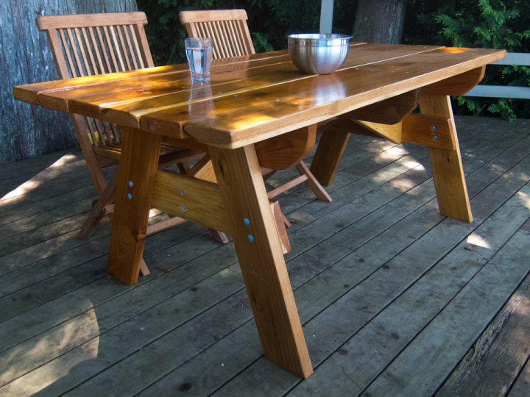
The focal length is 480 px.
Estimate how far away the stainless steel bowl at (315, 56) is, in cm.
185.2
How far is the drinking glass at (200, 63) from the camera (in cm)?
175.9
